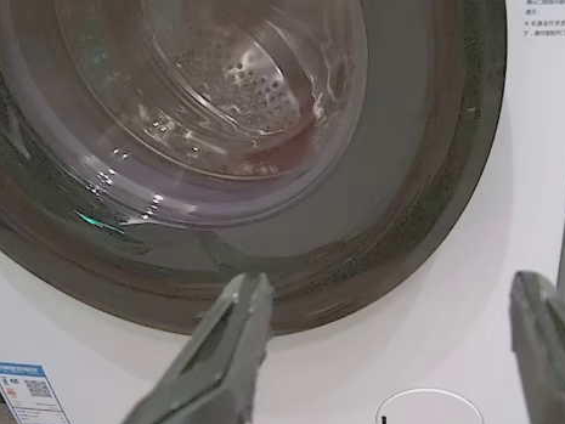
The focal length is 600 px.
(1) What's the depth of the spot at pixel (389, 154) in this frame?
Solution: 457 mm.
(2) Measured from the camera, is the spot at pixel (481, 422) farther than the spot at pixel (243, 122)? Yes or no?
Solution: Yes.
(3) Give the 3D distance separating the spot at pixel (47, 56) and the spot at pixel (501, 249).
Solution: 420 mm.
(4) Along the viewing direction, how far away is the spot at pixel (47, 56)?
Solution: 537 mm.
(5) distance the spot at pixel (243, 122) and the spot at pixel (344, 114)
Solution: 99 mm.
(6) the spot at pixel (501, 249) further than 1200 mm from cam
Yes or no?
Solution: No.
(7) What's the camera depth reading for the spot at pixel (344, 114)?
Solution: 475 mm.
